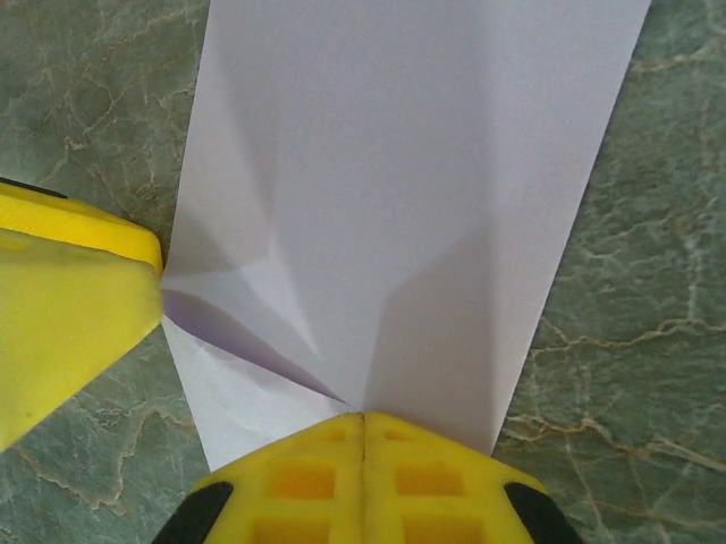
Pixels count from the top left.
[request] Give me the range from the camera to the surface at column 619, row 256. In cm, please. No need to be exact. Digits only.
[reply] 7
[request] I'd like to know which is nearer the camera: the surface at column 167, row 28 or the surface at column 522, row 47.
[reply] surface at column 522, row 47
[request] At what distance from the camera does the surface at column 66, row 24 appear? In cm, please. No need to be exact. Digits only.
[reply] 15
[request] Depth estimate for the surface at column 604, row 477, please. In cm, please. No need to be exact. Digits only.
[reply] 7
[request] For this image, determine the depth of the surface at column 343, row 90. In cm, please. No need to be exact. Digits only.
[reply] 9
